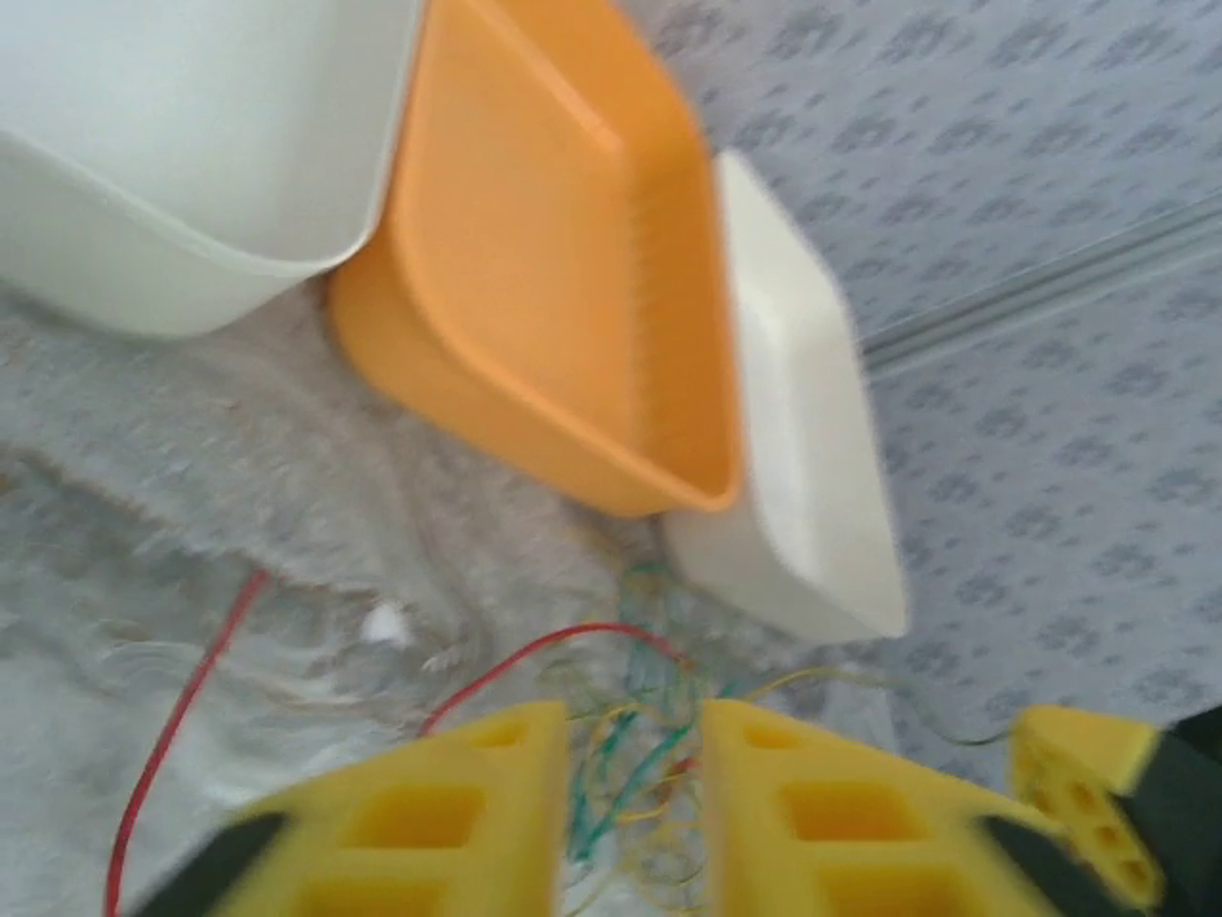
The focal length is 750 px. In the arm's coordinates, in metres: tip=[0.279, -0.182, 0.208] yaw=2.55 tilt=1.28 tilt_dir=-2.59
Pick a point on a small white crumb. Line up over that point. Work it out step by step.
Small white crumb: at (384, 625)
Spot straight below the gripper: (24, 858)
Error right in the picture ~ 0.088 m
Error up in the picture ~ 0.091 m
Picture right, in the arm's axes = (cos(yaw), sin(yaw)) = (cos(2.55), sin(2.55)) = (-0.830, 0.558)
Picture up, in the arm's axes = (-sin(yaw), cos(yaw)) = (-0.558, -0.830)
Move = error right * picture right + error up * picture up = 0.088 * (-0.830, 0.558) + 0.091 * (-0.558, -0.830) = (-0.124, -0.026) m
New position = tip + move = (0.279, -0.182) + (-0.124, -0.026) = (0.155, -0.208) m
Distance to move = sqrt((-0.124)**2 + (-0.026)**2) = 0.127 m
Lined up to begin with (within 0.02 m)? 0.127 >= 0.02, so no
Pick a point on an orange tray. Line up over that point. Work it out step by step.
Orange tray: at (531, 297)
Spot straight below the gripper: (24, 858)
Error right in the picture ~ 0.132 m
Error up in the picture ~ 0.303 m
Picture right, in the arm's axes = (cos(yaw), sin(yaw)) = (cos(2.55), sin(2.55)) = (-0.830, 0.558)
Picture up, in the arm's axes = (-sin(yaw), cos(yaw)) = (-0.558, -0.830)
Move = error right * picture right + error up * picture up = 0.132 * (-0.830, 0.558) + 0.303 * (-0.558, -0.830) = (-0.279, -0.178) m
New position = tip + move = (0.279, -0.182) + (-0.279, -0.178) = (0.000, -0.360) m
Distance to move = sqrt((-0.279)**2 + (-0.178)**2) = 0.331 m
Lined up to begin with (within 0.02 m)? 0.331 >= 0.02, so no
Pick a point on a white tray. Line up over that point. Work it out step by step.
White tray: at (197, 148)
Spot straight below the gripper: (24, 858)
Error right in the picture ~ -0.044 m, ignoring height (the point only appears right of the landing spot because of the viewpoint)
Error up in the picture ~ 0.238 m
Picture right, in the arm's axes = (cos(yaw), sin(yaw)) = (cos(2.55), sin(2.55)) = (-0.830, 0.558)
Picture up, in the arm's axes = (-sin(yaw), cos(yaw)) = (-0.558, -0.830)
Move = error right * picture right + error up * picture up = -0.044 * (-0.830, 0.558) + 0.238 * (-0.558, -0.830) = (-0.096, -0.222) m
New position = tip + move = (0.279, -0.182) + (-0.096, -0.222) = (0.183, -0.404) m
Distance to move = sqrt((-0.096)**2 + (-0.222)**2) = 0.242 m
Lined up to begin with (within 0.02 m)? 0.242 >= 0.02, so no
